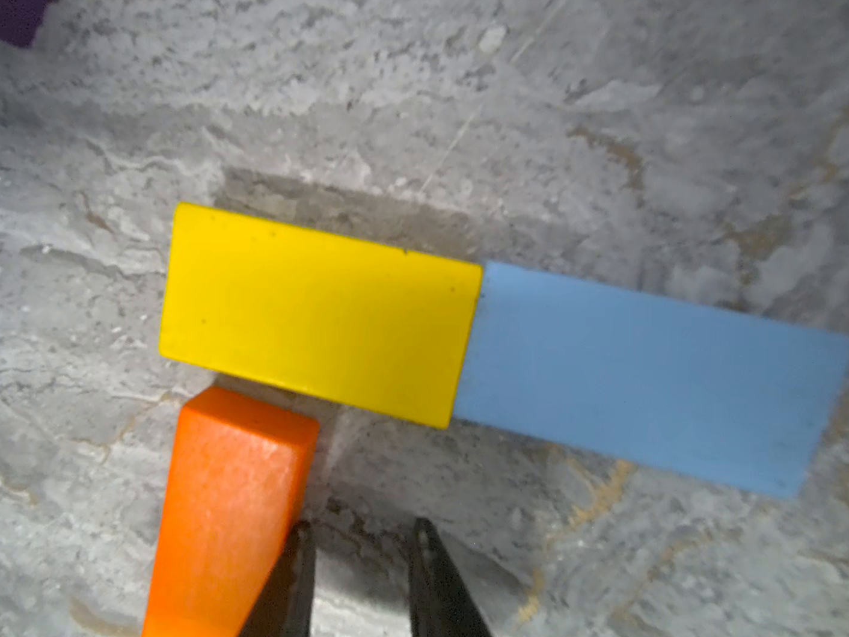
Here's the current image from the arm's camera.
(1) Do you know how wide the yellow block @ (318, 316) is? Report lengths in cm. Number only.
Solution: 2.8
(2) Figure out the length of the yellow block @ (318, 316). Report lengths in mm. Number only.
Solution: 57
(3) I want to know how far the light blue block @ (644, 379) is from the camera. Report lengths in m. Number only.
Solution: 0.068
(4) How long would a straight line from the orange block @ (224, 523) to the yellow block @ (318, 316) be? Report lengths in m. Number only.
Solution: 0.047
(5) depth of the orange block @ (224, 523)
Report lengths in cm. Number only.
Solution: 8.5
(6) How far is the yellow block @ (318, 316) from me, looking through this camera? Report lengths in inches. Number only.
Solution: 2.9
